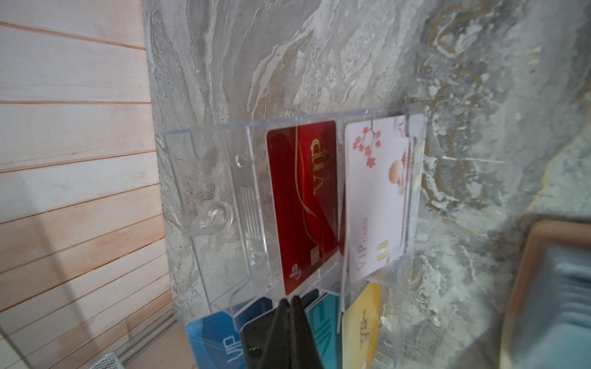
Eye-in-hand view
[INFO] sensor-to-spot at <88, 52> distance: 25.6 centimeters
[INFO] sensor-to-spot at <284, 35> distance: 15.2 centimeters
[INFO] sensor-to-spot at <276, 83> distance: 16.8 centimeters
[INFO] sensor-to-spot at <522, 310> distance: 11.4 centimeters
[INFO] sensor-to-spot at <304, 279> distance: 12.6 centimeters
